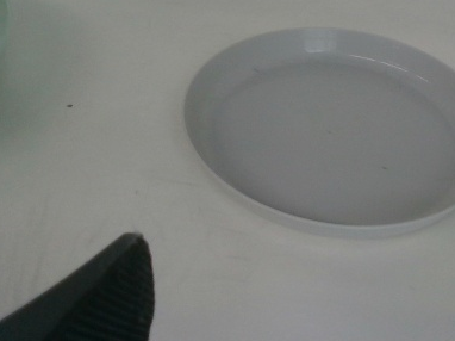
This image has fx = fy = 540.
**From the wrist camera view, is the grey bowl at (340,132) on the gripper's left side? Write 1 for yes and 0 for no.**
0

